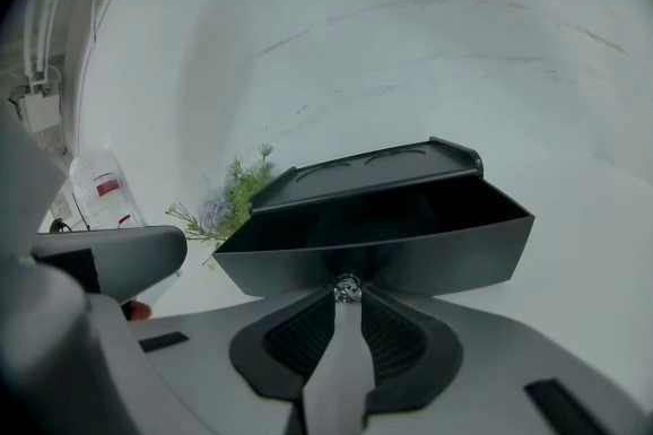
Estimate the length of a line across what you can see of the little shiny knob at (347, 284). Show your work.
Physical span ~ 1.6 cm
Edges: (347, 273), (347, 302)
Apparent span = 302 - 273 = 29 px
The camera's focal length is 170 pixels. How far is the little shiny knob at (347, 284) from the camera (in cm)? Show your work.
Depth = focal length * physical span / apparent span = 170 * 1.6 / 29 = 9.4 cm
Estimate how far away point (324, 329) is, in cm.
7.2
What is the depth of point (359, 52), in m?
0.212
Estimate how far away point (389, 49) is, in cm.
20.2
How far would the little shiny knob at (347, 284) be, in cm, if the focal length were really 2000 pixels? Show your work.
Depth = focal length * physical span / apparent span = 2000 * 1.6 / 29 = 110.3 cm
